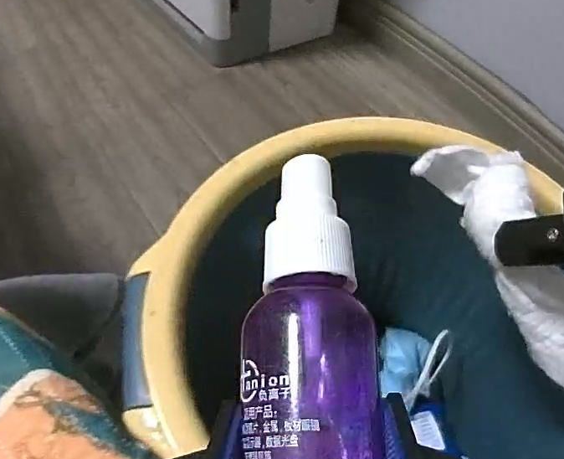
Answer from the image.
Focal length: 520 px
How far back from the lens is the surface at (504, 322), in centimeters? 34.6
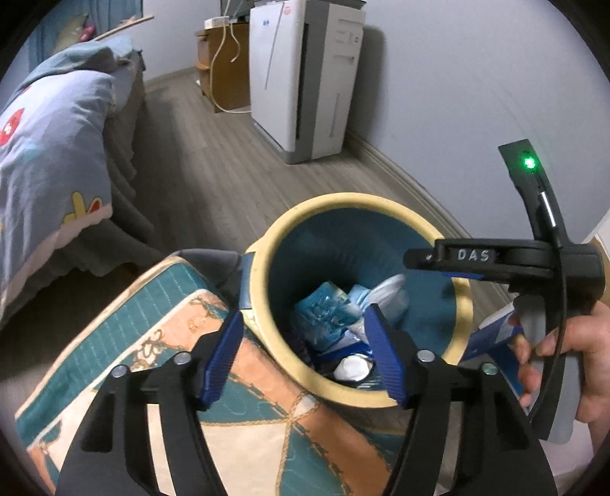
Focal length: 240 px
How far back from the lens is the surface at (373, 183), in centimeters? 75.4
